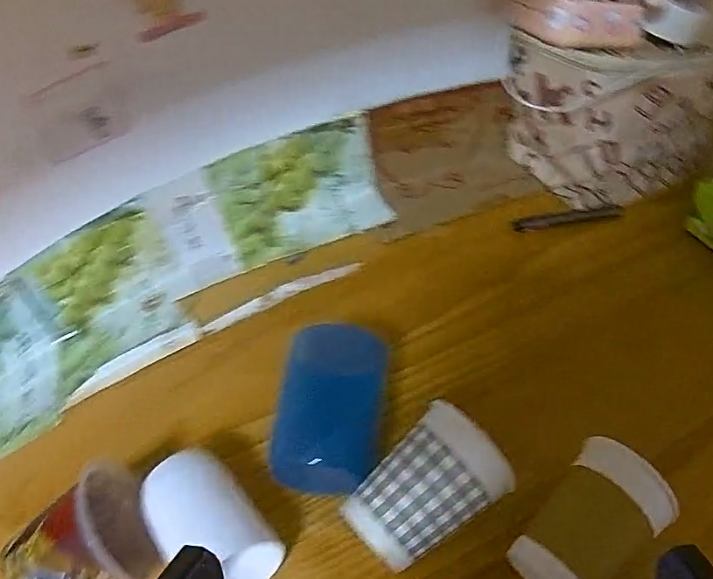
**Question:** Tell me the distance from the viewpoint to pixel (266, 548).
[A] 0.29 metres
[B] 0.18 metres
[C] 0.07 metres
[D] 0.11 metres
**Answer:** A

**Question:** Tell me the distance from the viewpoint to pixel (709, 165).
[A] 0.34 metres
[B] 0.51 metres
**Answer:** B

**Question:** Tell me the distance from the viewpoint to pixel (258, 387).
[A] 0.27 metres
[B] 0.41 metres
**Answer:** B

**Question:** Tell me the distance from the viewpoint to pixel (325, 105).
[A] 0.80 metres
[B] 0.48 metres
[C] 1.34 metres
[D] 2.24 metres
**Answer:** B

